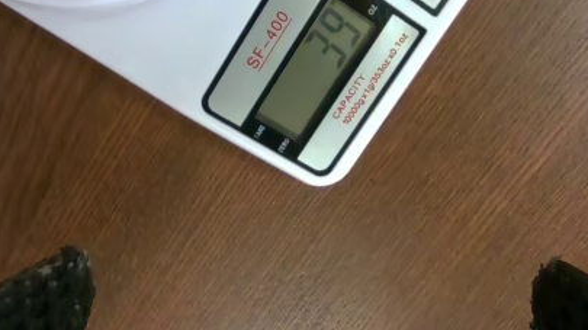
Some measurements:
From this view, does the display appear narrower than 33 mm? True or false?

true

Imagine sliding the white scale at (270, 12) to where the display at (336, 39) is: how far left/right, up/down and forward/back does it go, by the camera's axes? (in mm)

right 23, down 9 and forward 5

